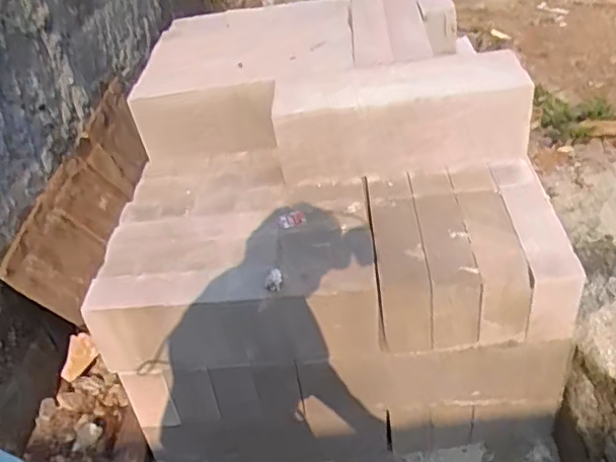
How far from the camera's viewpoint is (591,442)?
123.6cm

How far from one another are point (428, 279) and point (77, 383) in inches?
47.49

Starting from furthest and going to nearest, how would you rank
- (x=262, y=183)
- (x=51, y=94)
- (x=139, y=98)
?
(x=51, y=94)
(x=139, y=98)
(x=262, y=183)

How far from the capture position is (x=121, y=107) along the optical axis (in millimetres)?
2595

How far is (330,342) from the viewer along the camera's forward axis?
4.093 feet

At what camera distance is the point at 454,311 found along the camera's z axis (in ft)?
3.908

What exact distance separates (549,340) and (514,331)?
81mm

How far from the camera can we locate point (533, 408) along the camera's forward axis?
1.344m

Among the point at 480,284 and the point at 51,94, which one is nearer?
the point at 480,284

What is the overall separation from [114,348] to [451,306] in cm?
73.0

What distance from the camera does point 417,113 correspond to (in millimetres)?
1345

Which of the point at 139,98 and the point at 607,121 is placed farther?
the point at 607,121

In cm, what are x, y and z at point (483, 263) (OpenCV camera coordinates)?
(35.2, 6.6, 117.5)

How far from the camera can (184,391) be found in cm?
136.2

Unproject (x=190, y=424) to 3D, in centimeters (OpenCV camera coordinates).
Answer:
(-28.1, 46.4, 142.9)

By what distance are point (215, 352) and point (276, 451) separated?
408 millimetres

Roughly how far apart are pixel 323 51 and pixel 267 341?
827 millimetres

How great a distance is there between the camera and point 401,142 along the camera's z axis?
55.25 inches

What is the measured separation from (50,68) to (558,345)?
200.3 cm

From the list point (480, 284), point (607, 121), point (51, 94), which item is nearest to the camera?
point (480, 284)

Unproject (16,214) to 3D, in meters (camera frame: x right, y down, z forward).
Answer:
(-0.870, -0.050, 1.800)

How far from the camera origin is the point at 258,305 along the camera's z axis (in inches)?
46.65

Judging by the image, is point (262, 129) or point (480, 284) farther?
point (262, 129)
